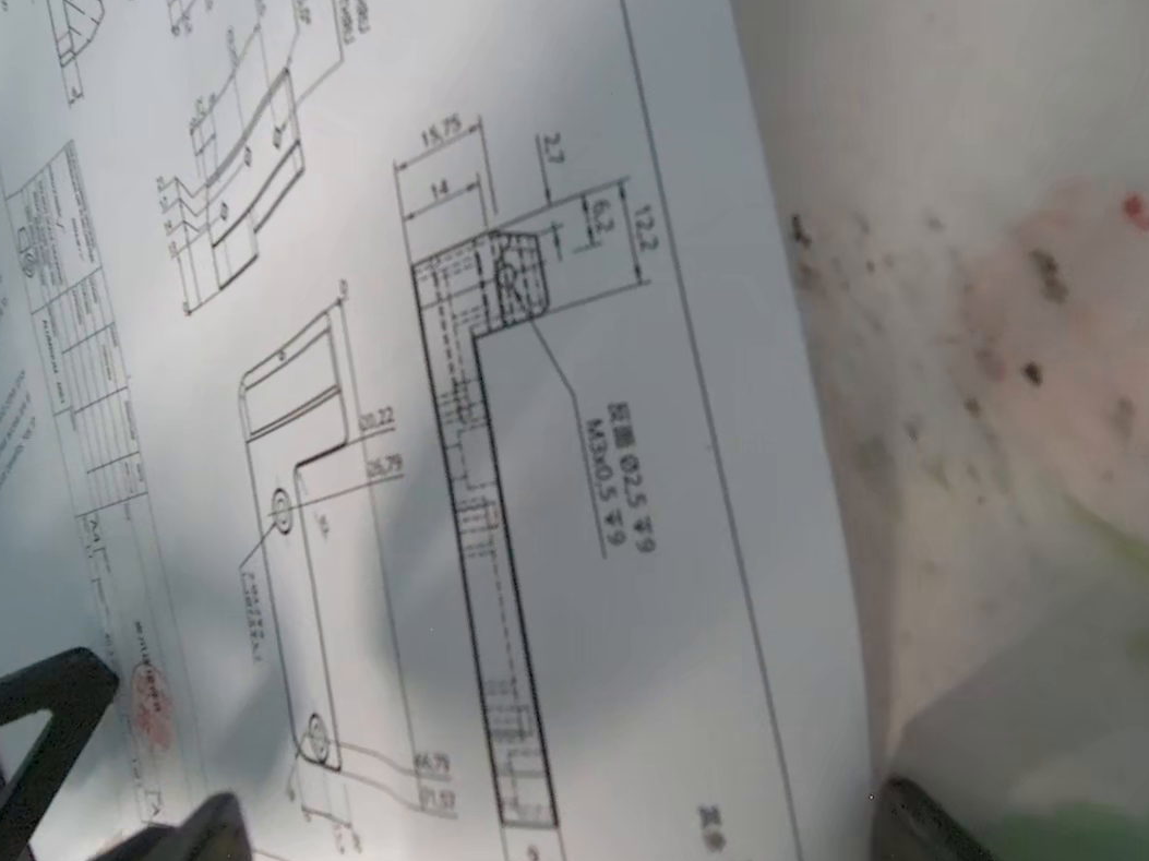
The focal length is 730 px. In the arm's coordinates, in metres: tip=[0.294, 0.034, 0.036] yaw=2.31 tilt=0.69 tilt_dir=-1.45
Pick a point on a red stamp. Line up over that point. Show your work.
Red stamp: at (151, 690)
Spot straight below the gripper: (614, 752)
Gap right in the picture ≈ -0.131 m
Gap up in the picture ≈ -0.025 m, after correcting for the viewing angle (in raw pixels, the point is above the landing spot)
Picture right, in the arm's axes = (cos(yaw), sin(yaw)) = (cos(2.31), sin(2.31)) = (-0.674, 0.739)
Picture up, in the arm's axes = (-sin(yaw), cos(yaw)) = (-0.739, -0.674)
Move = gap right × picture right + gap up × picture up = -0.131 × (-0.674, 0.739) + (-0.025) × (-0.739, -0.674) = (0.107, -0.080) m
Goal = tip + move = (0.294, 0.034) + (0.107, -0.080) = (0.401, -0.046) m
Length of the move = √(0.107² + (-0.080)²) = 0.134 m
Lined up to begin with (within 0.02 m)? 0.134 ≥ 0.02, so no
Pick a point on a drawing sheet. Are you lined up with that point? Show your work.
Drawing sheet: at (274, 199)
Spot straight below the gripper: (614, 752)
Gap right in the picture ≈ -0.070 m
Gap up in the picture ≈ 0.082 m
Picture right, in the arm's axes = (cos(yaw), sin(yaw)) = (cos(2.31), sin(2.31)) = (-0.674, 0.739)
Picture up, in the arm's axes = (-sin(yaw), cos(yaw)) = (-0.739, -0.674)
Move = gap right × picture right + gap up × picture up = -0.070 × (-0.674, 0.739) + 0.082 × (-0.739, -0.674) = (-0.013, -0.107) m
Goal = tip + move = (0.294, 0.034) + (-0.013, -0.107) = (0.281, -0.073) m
Length of the move = √((-0.013)² + (-0.107)²) = 0.108 m
Lined up (within 0.02 m)? 0.108 ≥ 0.02, so no
